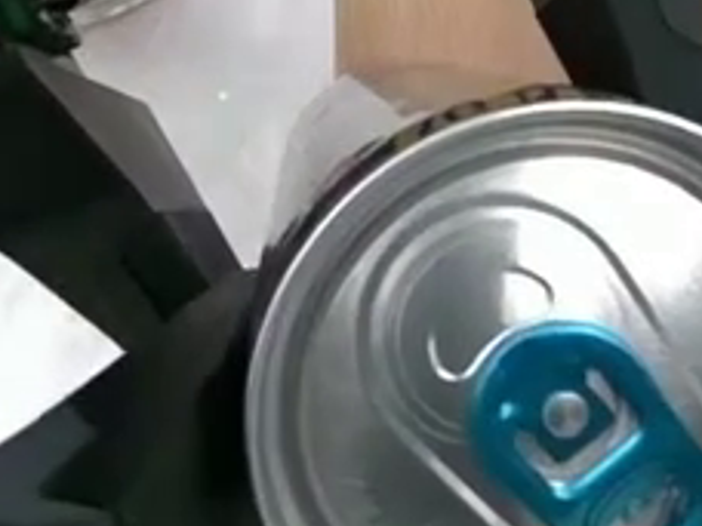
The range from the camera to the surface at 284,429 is 0.08 m.
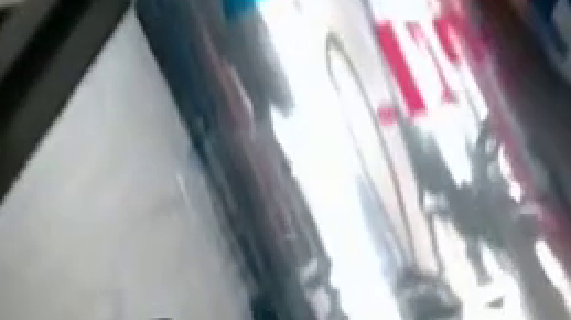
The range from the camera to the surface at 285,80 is 0.10 m.
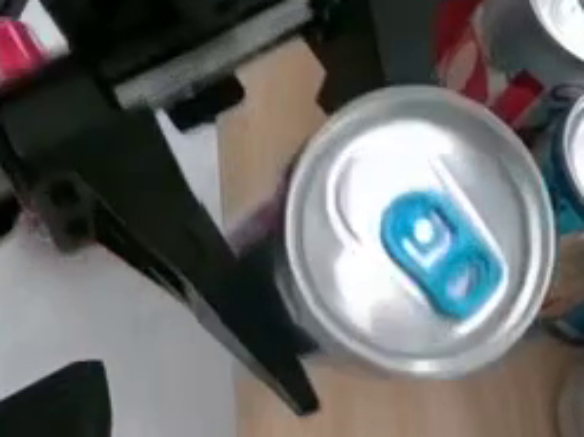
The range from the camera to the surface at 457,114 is 0.14 m.
